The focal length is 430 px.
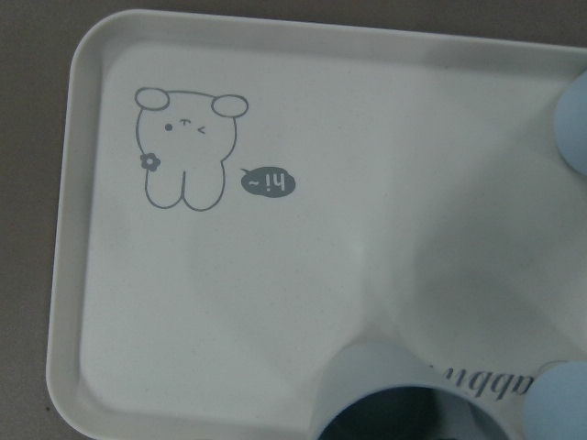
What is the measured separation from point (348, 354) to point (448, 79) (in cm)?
15.0

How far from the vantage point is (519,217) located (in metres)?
0.220

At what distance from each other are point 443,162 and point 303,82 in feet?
0.275

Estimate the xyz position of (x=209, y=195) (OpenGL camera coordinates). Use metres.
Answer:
(-0.045, 0.014, -0.225)

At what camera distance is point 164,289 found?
0.227m

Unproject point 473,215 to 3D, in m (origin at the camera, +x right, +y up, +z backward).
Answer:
(0.093, 0.003, -0.220)

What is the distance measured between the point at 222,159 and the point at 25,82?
117 millimetres

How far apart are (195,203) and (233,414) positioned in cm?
11.4

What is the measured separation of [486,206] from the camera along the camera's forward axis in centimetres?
22.0

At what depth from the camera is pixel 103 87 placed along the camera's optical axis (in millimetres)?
227

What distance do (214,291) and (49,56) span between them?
15.5 centimetres

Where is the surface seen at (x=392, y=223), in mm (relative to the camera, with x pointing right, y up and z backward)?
(51, 0, -222)

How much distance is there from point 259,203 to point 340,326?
78 mm

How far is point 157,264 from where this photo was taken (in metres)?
0.227

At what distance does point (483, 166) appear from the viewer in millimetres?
220

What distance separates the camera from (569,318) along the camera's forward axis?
219 mm

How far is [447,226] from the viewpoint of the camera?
0.221m

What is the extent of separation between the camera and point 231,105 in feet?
0.735
